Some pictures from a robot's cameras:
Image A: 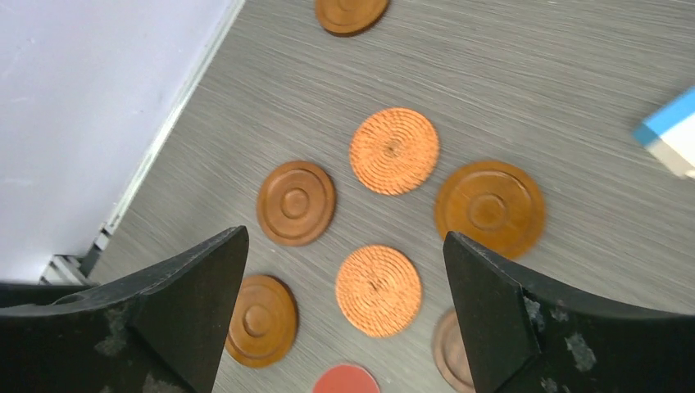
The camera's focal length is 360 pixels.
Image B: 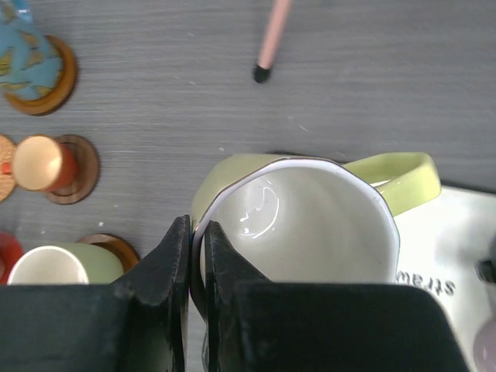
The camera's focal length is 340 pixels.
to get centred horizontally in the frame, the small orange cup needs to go right.
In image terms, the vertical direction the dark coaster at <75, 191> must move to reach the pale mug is down.
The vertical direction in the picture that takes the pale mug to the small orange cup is up.
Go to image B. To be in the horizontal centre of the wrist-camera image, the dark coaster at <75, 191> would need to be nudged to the right.
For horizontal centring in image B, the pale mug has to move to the right.
